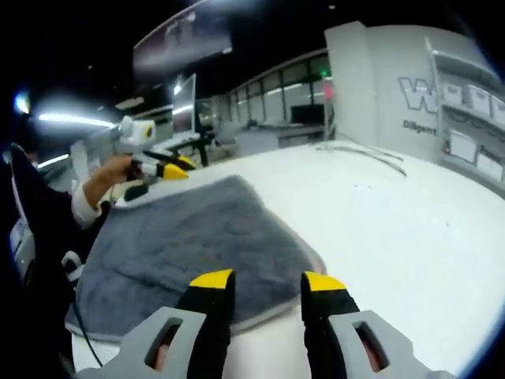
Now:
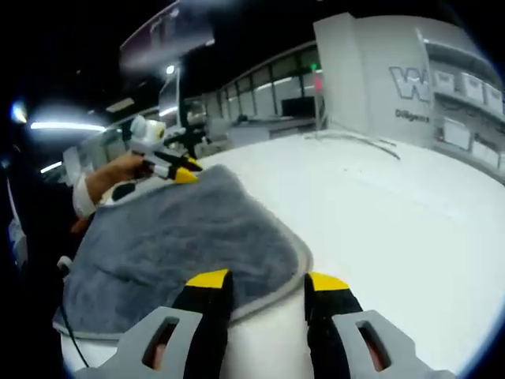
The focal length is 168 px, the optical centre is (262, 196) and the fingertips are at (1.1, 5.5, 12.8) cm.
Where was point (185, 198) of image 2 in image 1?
[201, 206]
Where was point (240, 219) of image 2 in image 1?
[257, 229]
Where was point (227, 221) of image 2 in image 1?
[244, 230]
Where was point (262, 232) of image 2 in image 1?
[280, 243]
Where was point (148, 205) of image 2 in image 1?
[164, 209]
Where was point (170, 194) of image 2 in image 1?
[186, 200]
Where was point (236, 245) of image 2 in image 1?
[252, 254]
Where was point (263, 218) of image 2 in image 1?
[280, 229]
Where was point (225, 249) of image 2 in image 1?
[241, 257]
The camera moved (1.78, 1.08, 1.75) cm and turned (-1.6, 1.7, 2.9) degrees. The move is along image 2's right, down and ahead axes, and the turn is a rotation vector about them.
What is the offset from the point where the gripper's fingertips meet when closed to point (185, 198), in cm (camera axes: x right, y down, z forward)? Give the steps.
Match in image 1: (201, 206)
Lens distortion: too large to triangulate
Depth by eye ≈ 26.5 cm
Right of the camera ≈ -13.1 cm
Down from the camera ≈ 0.4 cm
From the fingertips = (right, down, depth) - fingertips = (-13.1, 0.4, 26.5) - (1.1, 5.5, 12.8) = (-14.2, -5.1, 13.7) cm
Is that point where the fingertips would close? no
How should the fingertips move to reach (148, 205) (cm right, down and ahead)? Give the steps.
Match in image 1: (164, 209)
Lens distortion: too large to triangulate
Depth by eye ≈ 26.2 cm
Right of the camera ≈ -21.4 cm
Down from the camera ≈ 1.8 cm
From the fingertips = (right, down, depth) - fingertips = (-21.4, 1.8, 26.2) - (1.1, 5.5, 12.8) = (-22.5, -3.7, 13.4) cm
Is that point where the fingertips would close? no
